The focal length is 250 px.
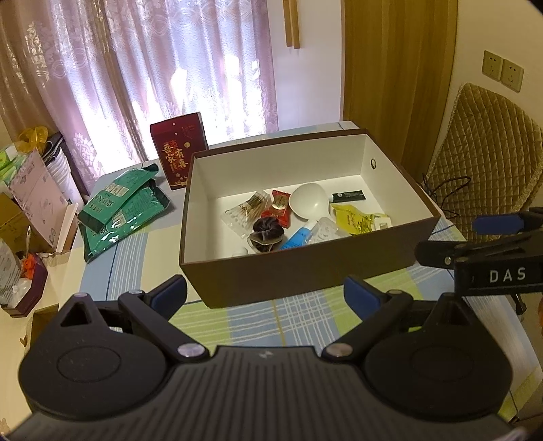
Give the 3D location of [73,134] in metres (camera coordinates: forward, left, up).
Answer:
(1.183, 1.208, 0.507)

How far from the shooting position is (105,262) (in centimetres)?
41.9

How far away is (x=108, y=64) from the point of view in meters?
0.983

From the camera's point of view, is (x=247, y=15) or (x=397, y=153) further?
(x=247, y=15)

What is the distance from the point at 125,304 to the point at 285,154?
1.395 feet

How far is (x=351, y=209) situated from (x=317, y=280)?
0.167 meters

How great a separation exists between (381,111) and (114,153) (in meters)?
1.481

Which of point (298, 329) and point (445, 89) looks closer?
point (298, 329)

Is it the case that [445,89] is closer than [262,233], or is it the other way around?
[262,233]

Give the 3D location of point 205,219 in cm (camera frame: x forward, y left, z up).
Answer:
(46.0, 11.1, -0.7)

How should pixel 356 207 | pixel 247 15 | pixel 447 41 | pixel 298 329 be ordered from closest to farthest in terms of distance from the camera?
pixel 298 329 < pixel 356 207 < pixel 447 41 < pixel 247 15

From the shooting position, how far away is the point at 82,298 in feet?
0.244

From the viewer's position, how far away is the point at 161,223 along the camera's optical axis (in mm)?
484

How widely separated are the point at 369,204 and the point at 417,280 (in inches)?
7.10

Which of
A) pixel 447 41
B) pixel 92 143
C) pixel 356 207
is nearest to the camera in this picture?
pixel 356 207

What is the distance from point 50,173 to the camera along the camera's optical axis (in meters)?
0.996

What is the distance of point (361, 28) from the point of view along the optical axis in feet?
1.696

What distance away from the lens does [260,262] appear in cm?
27.8

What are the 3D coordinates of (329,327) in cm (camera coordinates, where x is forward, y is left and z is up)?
(31.7, -8.8, -15.5)

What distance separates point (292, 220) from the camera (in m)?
0.457

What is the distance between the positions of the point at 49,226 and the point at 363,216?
1297 millimetres

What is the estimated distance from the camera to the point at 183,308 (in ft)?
1.162

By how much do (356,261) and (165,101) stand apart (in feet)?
4.589
